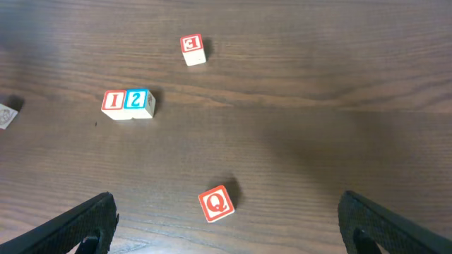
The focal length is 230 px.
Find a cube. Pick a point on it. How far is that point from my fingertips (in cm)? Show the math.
Where the fingertips would meet: pixel (223, 210), depth ≈ 9.5 cm
Cube: pixel (192, 46), depth ≈ 32.4 cm
Ahead = object depth - fingertip depth = 32.4 - 9.5 = 22.9 cm
Right of the fingertips ≈ -4.4 cm
Down from the fingertips ≈ -14.8 cm
Straight-line distance = sqrt(ahead^2 + right^2 + down^2) = sqrt(22.9^2 + (-4.4)^2 + (-14.8)^2) = 27.6 cm
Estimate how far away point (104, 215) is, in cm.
8.9
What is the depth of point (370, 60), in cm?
32.4
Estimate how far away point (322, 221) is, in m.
0.253
